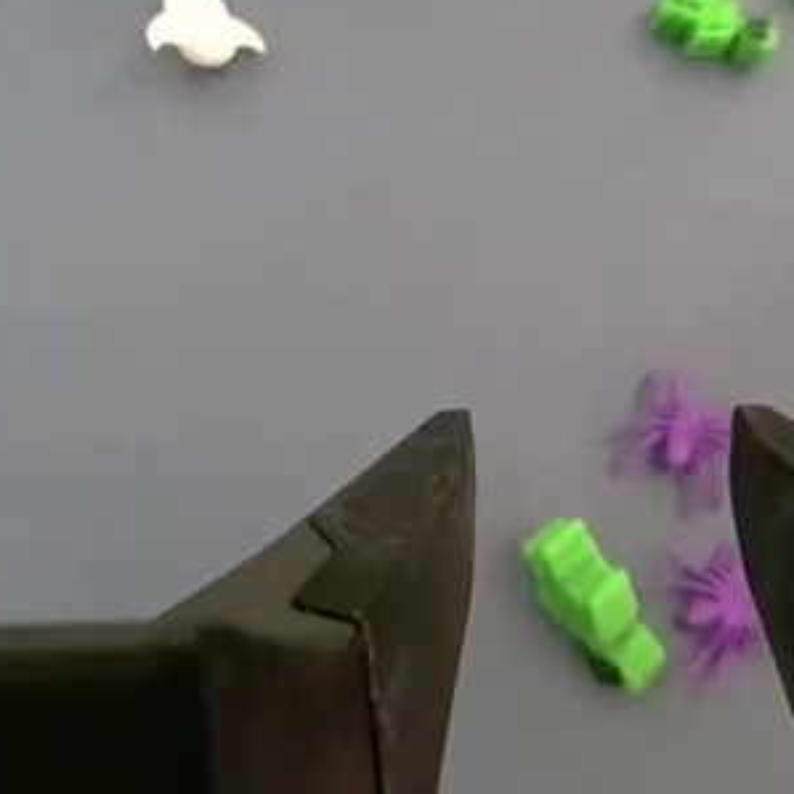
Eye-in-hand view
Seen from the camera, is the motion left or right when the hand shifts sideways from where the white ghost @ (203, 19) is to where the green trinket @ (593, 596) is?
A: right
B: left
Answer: A: right
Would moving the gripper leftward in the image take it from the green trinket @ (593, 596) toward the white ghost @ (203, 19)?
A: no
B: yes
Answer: B: yes
